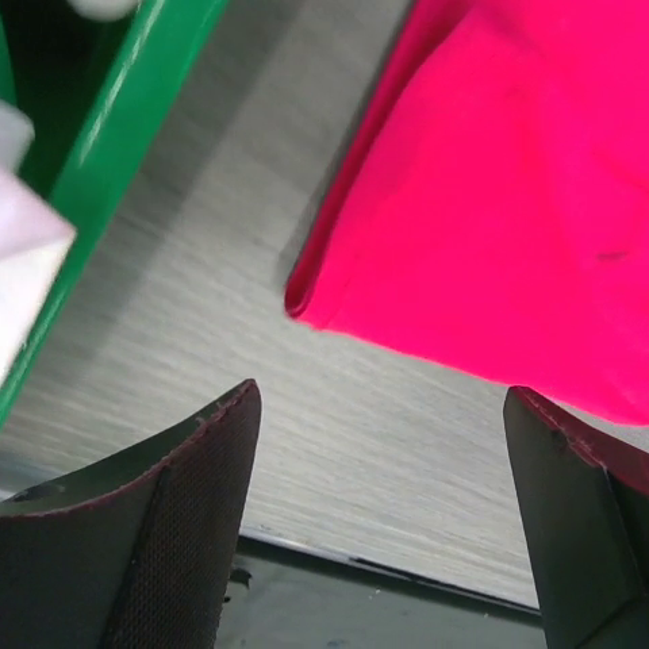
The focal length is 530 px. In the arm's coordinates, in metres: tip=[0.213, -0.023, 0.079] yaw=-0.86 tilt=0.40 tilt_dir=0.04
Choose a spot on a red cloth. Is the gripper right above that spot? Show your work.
Red cloth: pixel (576, 206)
Spot straight below the gripper: (343, 286)
Error right in the image ≈ 0.093 m
Error up in the image ≈ 0.024 m
Image right, in the arm's axes = (cos(yaw), sin(yaw)) = (cos(-0.86), sin(-0.86)) = (0.652, -0.758)
Image up, in the arm's axes = (-sin(yaw), cos(yaw)) = (0.758, 0.652)
Move = error right × image right + error up × image up = 0.093 × (0.652, -0.758) + 0.024 × (0.758, 0.652) = (0.079, -0.055) m
New position = tip + move = (0.213, -0.023) + (0.079, -0.055) = (0.292, -0.078) m
Distance to move = √(0.079² + (-0.055)²) = 0.096 m
Lined up (within 0.02 m)? 0.096 ≥ 0.02, so no
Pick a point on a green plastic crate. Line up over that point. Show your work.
Green plastic crate: pixel (116, 68)
Spot straight below the gripper: (343, 286)
Error right in the image ≈ -0.050 m
Error up in the image ≈ 0.083 m
Image right, in the arm's axes = (cos(yaw), sin(yaw)) = (cos(-0.86), sin(-0.86)) = (0.652, -0.758)
Image up, in the arm's axes = (-sin(yaw), cos(yaw)) = (0.758, 0.652)
Move = error right × image right + error up × image up = -0.050 × (0.652, -0.758) + 0.083 × (0.758, 0.652) = (0.030, 0.092) m
New position = tip + move = (0.213, -0.023) + (0.030, 0.092) = (0.243, 0.069) m
Distance to move = √(0.030² + 0.092²) = 0.097 m
Lined up already (within 0.02 m)? 0.097 ≥ 0.02, so no
